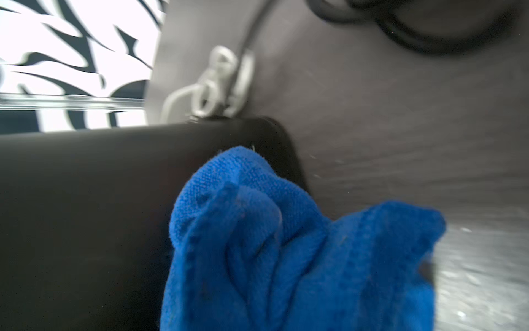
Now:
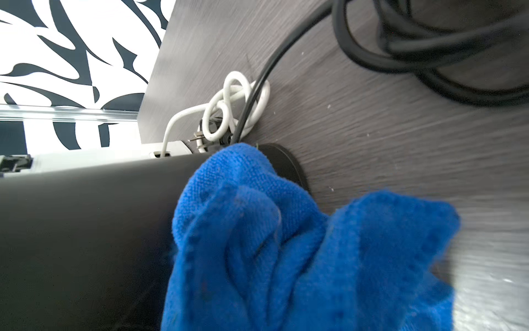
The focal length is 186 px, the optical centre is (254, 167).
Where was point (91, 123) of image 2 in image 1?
[100, 111]
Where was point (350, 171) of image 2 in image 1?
[329, 137]
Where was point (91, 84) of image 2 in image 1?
[97, 72]
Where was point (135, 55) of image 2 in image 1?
[136, 40]
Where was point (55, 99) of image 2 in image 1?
[65, 87]
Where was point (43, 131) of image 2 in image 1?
[56, 119]
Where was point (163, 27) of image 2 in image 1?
[161, 10]
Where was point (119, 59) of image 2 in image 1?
[122, 46]
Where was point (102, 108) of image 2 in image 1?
[110, 96]
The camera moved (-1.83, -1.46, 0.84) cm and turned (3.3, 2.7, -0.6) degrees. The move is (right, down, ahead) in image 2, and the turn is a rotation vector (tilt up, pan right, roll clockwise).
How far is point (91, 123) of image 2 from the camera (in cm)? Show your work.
Same point in image 1: (100, 111)
Lens distortion: small
Corrected for the turn = (100, 111) rotated by (-3.3, -2.7, 0.6) degrees = (88, 119)
Shift in y = 119 - 123 = -4 px, too small to triangulate
Depth ~ 64.1 cm
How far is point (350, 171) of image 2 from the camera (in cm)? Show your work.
Same point in image 1: (329, 137)
Lens distortion: small
Corrected for the turn = (329, 137) rotated by (-3.3, -2.7, 0.6) degrees = (319, 149)
Shift in x = 319 - 350 = -31 px
Pixels from centre = 319 - 254 = 65 px
Depth = (focal length * move right - pixels from centre * move ahead) / shift = (186 * (-1.83) - 65 * 0.84) / (-31) = (-340.38 - 54.6) / (-31) = -394.98 / (-31) = 12.7 cm
